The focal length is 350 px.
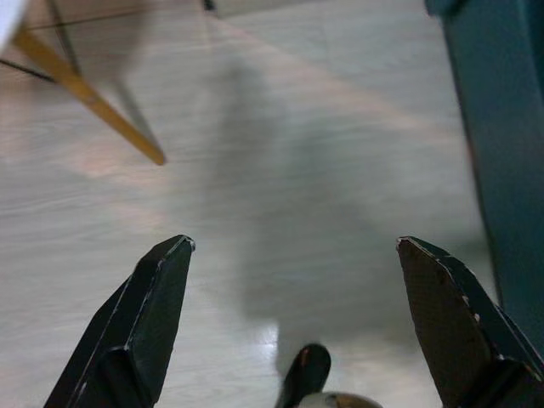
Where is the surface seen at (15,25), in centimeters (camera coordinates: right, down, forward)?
(-17.6, -12.1, 23.6)

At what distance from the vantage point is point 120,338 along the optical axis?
6.8 centimetres

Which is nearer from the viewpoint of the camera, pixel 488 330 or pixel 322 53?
pixel 488 330

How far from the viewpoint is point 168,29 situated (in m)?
0.771

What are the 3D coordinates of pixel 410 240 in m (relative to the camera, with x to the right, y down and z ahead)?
(0.042, 0.011, 0.105)

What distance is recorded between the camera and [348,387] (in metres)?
0.625

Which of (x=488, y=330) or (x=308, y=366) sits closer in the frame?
(x=488, y=330)

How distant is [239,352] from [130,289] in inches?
24.32

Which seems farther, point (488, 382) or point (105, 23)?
point (105, 23)

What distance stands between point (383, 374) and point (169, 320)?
25.35 inches

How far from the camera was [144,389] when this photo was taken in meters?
0.074

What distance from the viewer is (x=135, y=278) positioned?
8.2cm

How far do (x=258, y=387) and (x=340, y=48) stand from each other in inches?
26.74

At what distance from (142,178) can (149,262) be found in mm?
643

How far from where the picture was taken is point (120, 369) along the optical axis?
6.8cm

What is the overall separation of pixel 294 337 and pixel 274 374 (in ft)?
0.249

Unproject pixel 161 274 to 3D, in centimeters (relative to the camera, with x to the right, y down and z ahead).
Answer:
(-2.7, 1.7, 8.4)

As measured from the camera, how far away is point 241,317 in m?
0.646

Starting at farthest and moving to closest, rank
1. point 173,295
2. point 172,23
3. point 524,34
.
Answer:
point 172,23, point 524,34, point 173,295

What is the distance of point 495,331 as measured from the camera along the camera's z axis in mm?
68

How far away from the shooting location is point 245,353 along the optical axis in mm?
639

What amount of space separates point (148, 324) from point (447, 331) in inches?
2.69

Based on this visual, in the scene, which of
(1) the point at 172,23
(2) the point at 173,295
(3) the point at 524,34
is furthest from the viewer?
(1) the point at 172,23
